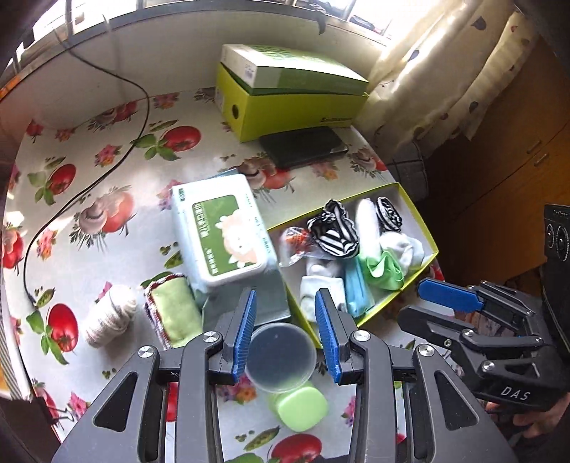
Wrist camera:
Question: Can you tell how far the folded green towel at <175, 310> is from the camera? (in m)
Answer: About 0.195 metres.

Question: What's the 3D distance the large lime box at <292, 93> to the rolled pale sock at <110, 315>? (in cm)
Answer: Just about 37.8 centimetres.

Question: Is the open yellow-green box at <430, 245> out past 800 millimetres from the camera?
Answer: No.

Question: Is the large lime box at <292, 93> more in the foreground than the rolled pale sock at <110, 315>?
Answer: No.

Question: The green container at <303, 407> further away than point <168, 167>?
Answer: No.

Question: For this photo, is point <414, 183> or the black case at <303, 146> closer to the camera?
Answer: Looks like the black case at <303, 146>.

